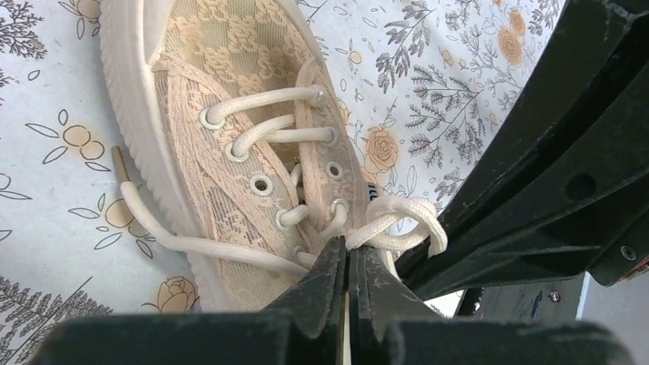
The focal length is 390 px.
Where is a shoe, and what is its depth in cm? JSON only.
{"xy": [227, 111], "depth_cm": 14.5}
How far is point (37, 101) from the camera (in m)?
0.158
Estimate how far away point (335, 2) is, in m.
0.265
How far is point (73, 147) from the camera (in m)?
0.162
